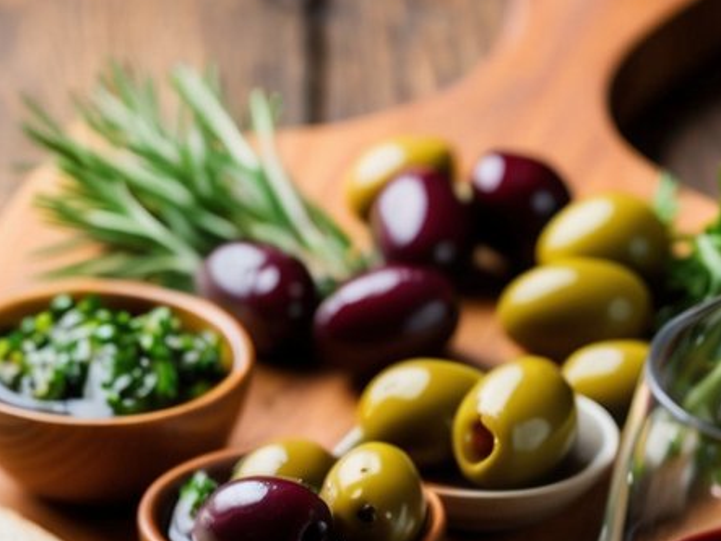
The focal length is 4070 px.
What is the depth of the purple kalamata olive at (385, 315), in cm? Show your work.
Edges: (313, 322), (457, 322)
True size ≈ 3.9 cm
Apparent size = 457 - 313 = 144 px
Distance = focal length · true size / apparent size = 4070 · 3.9 / 144 = 110.2 cm
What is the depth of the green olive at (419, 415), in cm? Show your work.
Edges: (459, 362), (423, 472)
True size ≈ 3.0 cm
Apparent size = √((459 - 423)² + (472 - 362)²) = 116 px
Distance = focal length · true size / apparent size = 4070 · 3.0 / 116 = 105.3 cm
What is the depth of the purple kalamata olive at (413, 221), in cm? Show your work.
Edges: (419, 168), (419, 267)
True size ≈ 2.8 cm
Apparent size = 267 - 168 = 99 px
Distance = focal length · true size / apparent size = 4070 · 2.8 / 99 = 115.1 cm
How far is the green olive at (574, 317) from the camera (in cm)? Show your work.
Edges: (501, 329), (646, 286)
True size ≈ 4.2 cm
Apparent size = √((646 - 501)² + (329 - 286)²) = 151 px
Distance = focal length · true size / apparent size = 4070 · 4.2 / 151 = 113.2 cm
